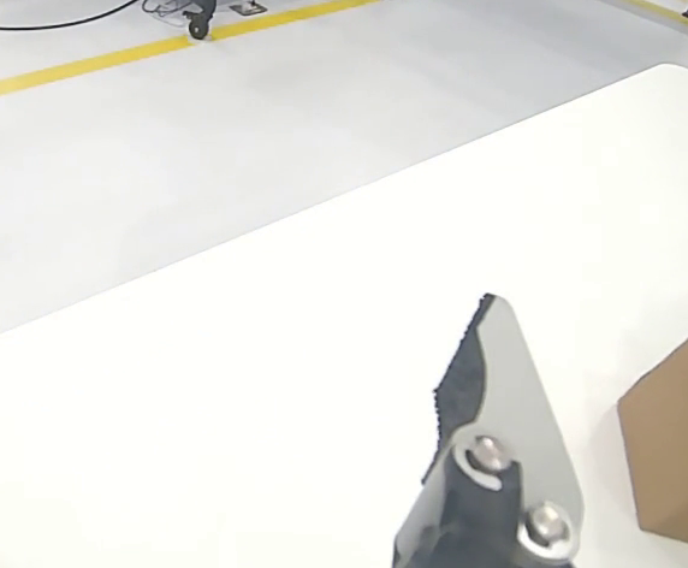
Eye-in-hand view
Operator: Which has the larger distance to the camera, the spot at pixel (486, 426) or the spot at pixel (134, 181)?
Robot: The spot at pixel (134, 181)
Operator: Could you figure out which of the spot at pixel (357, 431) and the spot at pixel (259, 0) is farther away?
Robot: The spot at pixel (259, 0)
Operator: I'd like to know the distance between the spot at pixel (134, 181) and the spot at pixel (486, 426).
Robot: Approx. 143 centimeters
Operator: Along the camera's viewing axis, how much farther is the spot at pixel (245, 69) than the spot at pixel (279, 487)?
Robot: Approx. 161 centimeters
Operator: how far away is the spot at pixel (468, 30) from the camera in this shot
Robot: Approx. 243 centimeters
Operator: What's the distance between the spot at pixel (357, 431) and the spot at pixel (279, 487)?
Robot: Approx. 6 centimeters
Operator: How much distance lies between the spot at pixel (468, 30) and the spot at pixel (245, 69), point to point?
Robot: Approx. 100 centimeters
